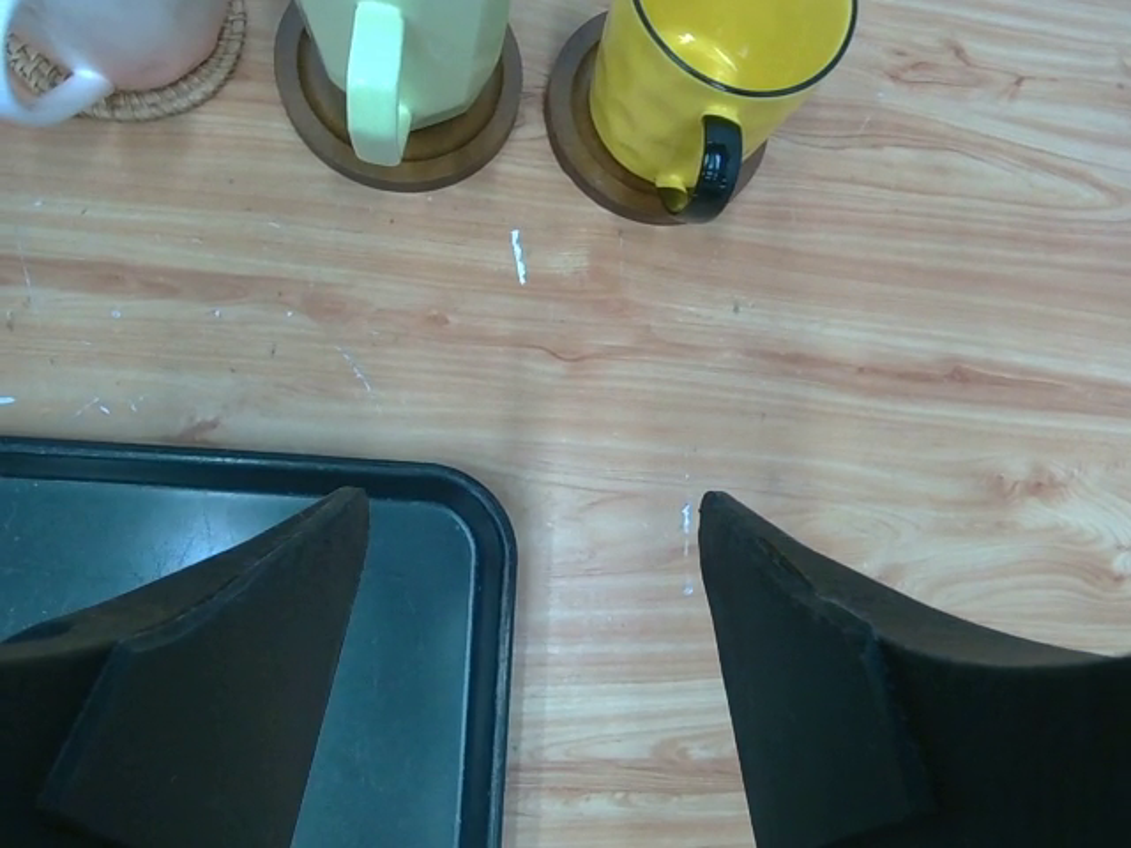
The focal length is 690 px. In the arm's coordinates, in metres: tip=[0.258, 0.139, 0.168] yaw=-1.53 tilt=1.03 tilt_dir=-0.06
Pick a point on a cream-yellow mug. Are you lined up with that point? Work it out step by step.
Cream-yellow mug: at (700, 78)
Spot straight below the gripper: (489, 519)
Gap right in the image ≈ 0.065 m
Gap up in the image ≈ 0.152 m
Image right, in the arm's axes = (cos(yaw), sin(yaw)) = (cos(-1.53), sin(-1.53)) = (0.041, -0.999)
Image up, in the arm's axes = (-sin(yaw), cos(yaw)) = (0.999, 0.041)
Move = gap right · image right + gap up · image up = 0.065 · (0.041, -0.999) + 0.152 · (0.999, 0.041) = (0.155, -0.059) m
Goal = tip + move = (0.258, 0.139) + (0.155, -0.059) = (0.413, 0.080) m
Distance to move = √(0.155² + (-0.059)²) = 0.166 m
Lined up (within 0.02 m)? 0.166 ≥ 0.02, so no
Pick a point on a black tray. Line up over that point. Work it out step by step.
Black tray: at (99, 520)
Spot straight below the gripper: (489, 519)
Gap right in the image ≈ -0.154 m
Gap up in the image ≈ -0.002 m
Image right, in the arm's axes = (cos(yaw), sin(yaw)) = (cos(-1.53), sin(-1.53)) = (0.041, -0.999)
Image up, in the arm's axes = (-sin(yaw), cos(yaw)) = (0.999, 0.041)
Move = gap right · image right + gap up · image up = -0.154 · (0.041, -0.999) + (-0.002) · (0.999, 0.041) = (-0.008, 0.154) m
Goal = tip + move = (0.258, 0.139) + (-0.008, 0.154) = (0.250, 0.293) m
Distance to move = √((-0.008)² + 0.154²) = 0.154 m
Lined up to begin with (within 0.02 m)? 0.154 ≥ 0.02, so no
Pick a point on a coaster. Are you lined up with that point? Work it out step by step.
Coaster: at (584, 154)
Spot straight below the gripper: (489, 519)
Gap right in the image ≈ 0.041 m
Gap up in the image ≈ 0.168 m
Image right, in the arm's axes = (cos(yaw), sin(yaw)) = (cos(-1.53), sin(-1.53)) = (0.041, -0.999)
Image up, in the arm's axes = (-sin(yaw), cos(yaw)) = (0.999, 0.041)
Move = gap right · image right + gap up · image up = 0.041 · (0.041, -0.999) + 0.168 · (0.999, 0.041) = (0.170, -0.034) m
Goal = tip + move = (0.258, 0.139) + (0.170, -0.034) = (0.428, 0.105) m
Distance to move = √(0.170² + (-0.034)²) = 0.173 m
Lined up (within 0.02 m)? 0.173 ≥ 0.02, so no
